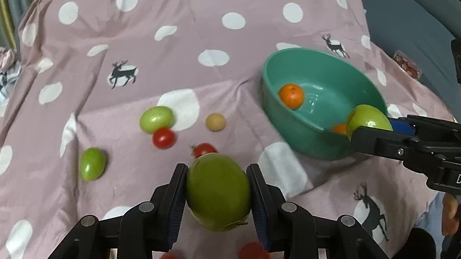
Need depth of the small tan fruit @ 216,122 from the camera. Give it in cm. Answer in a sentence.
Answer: The z-distance from the camera to the small tan fruit @ 216,122 is 28.1 cm.
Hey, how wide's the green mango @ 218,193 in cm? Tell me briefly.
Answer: The green mango @ 218,193 measures 3.2 cm across.
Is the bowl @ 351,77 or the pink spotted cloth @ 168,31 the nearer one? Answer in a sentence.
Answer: Between the bowl @ 351,77 and the pink spotted cloth @ 168,31, the one more in the foreground is the bowl.
